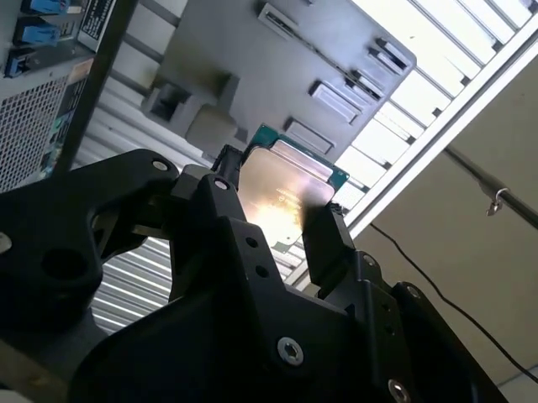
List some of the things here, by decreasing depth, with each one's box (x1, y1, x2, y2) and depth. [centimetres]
1. black metal rod: [444, 147, 538, 230], 53.8 cm
2. black metal rod: [53, 0, 139, 175], 29.9 cm

